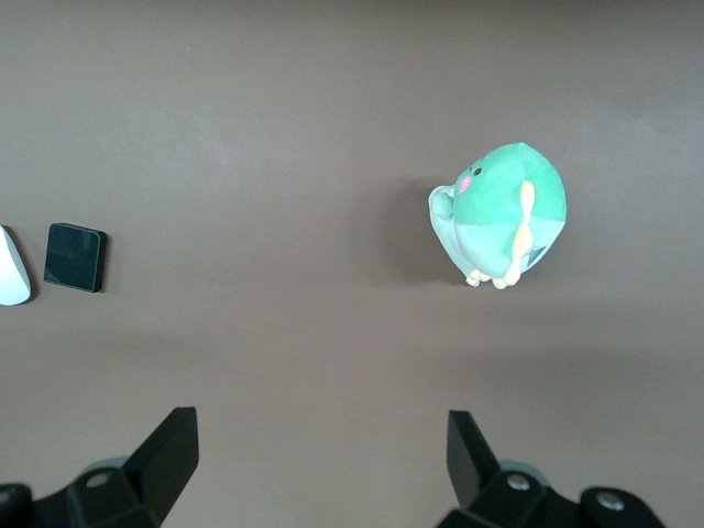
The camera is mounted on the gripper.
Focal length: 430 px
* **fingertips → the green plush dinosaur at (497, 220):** 28.0 cm
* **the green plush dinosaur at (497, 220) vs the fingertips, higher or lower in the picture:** higher
